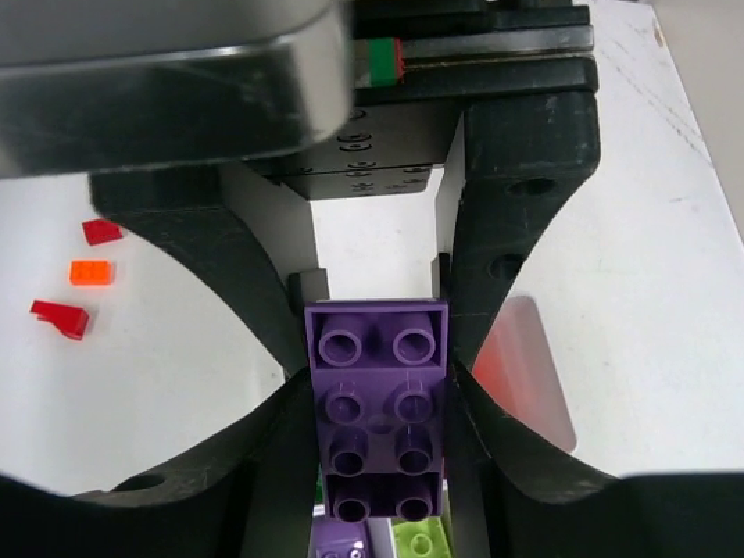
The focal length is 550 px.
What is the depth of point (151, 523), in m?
0.048
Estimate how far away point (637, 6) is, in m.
0.677
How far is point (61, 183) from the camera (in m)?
0.418
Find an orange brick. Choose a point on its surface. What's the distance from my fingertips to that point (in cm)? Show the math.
Where the fingertips would meet: pixel (383, 376), depth ≈ 14.9 cm
Orange brick: pixel (86, 272), depth ≈ 39.1 cm
Forward = object depth - fingertip depth = 39.1 - 14.9 = 24.2 cm
Right of the fingertips ≈ -22.2 cm
Down from the fingertips ≈ -4.2 cm
Total distance = √(forward² + right² + down²) = √(24.2² + (-22.2)² + (-4.2)²) = 33.1 cm
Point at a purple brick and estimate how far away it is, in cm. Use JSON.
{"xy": [376, 353], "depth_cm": 13.2}
